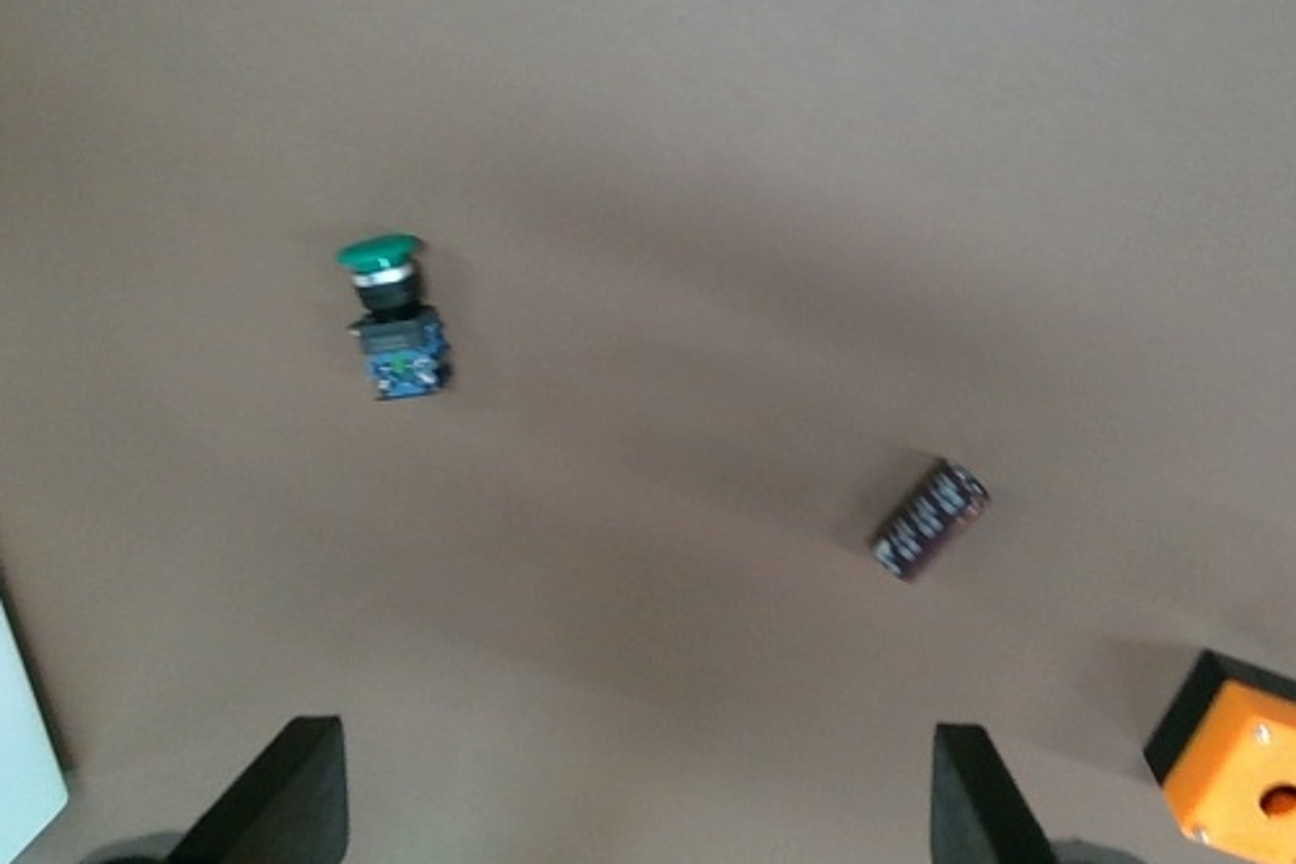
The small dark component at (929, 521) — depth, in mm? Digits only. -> 510
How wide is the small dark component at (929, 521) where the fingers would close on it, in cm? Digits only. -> 3.5
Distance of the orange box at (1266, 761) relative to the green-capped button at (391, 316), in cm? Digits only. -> 49.0
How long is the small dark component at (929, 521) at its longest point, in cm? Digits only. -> 6.5
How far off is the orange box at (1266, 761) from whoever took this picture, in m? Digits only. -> 0.496
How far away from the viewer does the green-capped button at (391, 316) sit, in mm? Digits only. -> 499
